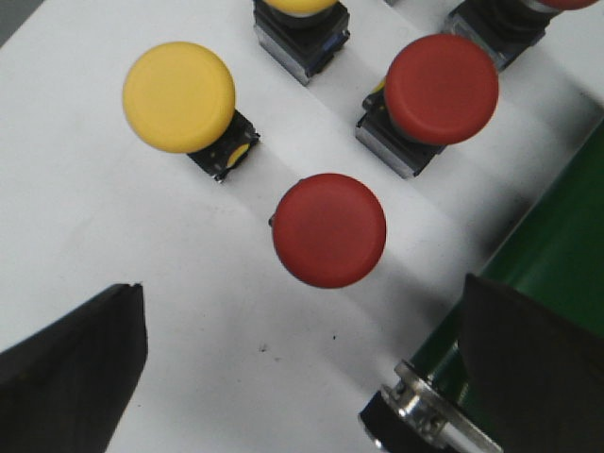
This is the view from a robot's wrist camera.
Is the breadth of the red button at x=327, y=221 smaller than 90 mm? Yes or no? Yes.
What distance separates the red button at x=327, y=221 from the camera in millimetres? 154 mm.
